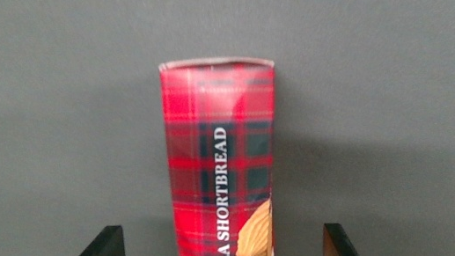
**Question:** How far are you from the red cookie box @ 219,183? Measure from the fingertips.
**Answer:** 0.047 m

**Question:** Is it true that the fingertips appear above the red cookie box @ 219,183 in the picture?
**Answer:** no

